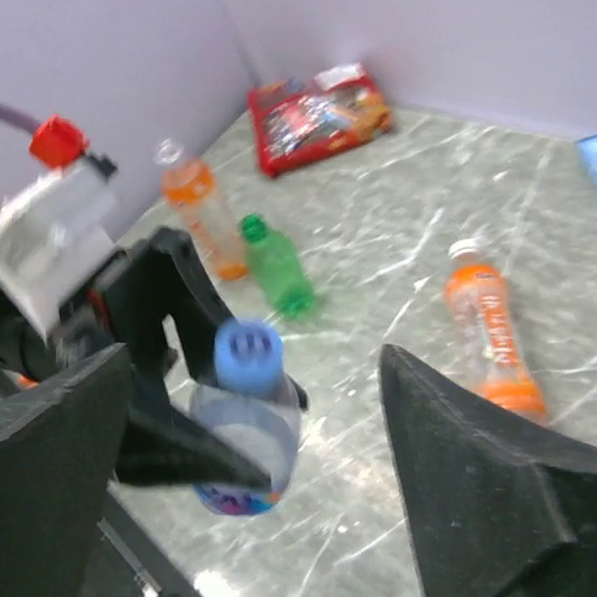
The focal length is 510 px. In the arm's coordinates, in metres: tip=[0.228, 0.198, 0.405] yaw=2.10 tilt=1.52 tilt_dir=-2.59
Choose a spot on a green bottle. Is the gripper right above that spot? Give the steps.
Green bottle: pixel (275, 263)
Spot straight below the gripper: (428, 567)
Offset right in the picture ≈ -0.107 m
Offset up in the picture ≈ 0.298 m
Picture right, in the arm's axes = (cos(yaw), sin(yaw)) = (cos(2.10), sin(2.10)) = (-0.505, 0.863)
Picture up, in the arm's axes = (-sin(yaw), cos(yaw)) = (-0.863, -0.505)
Move = offset right × picture right + offset up × picture up = -0.107 × (-0.505, 0.863) + 0.298 × (-0.863, -0.505) = (-0.203, -0.243) m
New position = tip + move = (0.228, 0.198) + (-0.203, -0.243) = (0.025, -0.045) m
Distance to move = √((-0.203)² + (-0.243)²) = 0.317 m
Lined up (within 0.02 m)? 0.317 ≥ 0.02, so no
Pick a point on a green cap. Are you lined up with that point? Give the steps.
Green cap: pixel (254, 230)
Spot straight below the gripper: (428, 567)
Offset right in the picture ≈ -0.114 m
Offset up in the picture ≈ 0.311 m
Picture right, in the arm's axes = (cos(yaw), sin(yaw)) = (cos(2.10), sin(2.10)) = (-0.505, 0.863)
Picture up, in the arm's axes = (-sin(yaw), cos(yaw)) = (-0.863, -0.505)
Move = offset right × picture right + offset up × picture up = -0.114 × (-0.505, 0.863) + 0.311 × (-0.863, -0.505) = (-0.211, -0.255) m
New position = tip + move = (0.228, 0.198) + (-0.211, -0.255) = (0.017, -0.057) m
Distance to move = √((-0.211)² + (-0.255)²) = 0.331 m
Lined up (within 0.02 m)? 0.331 ≥ 0.02, so no
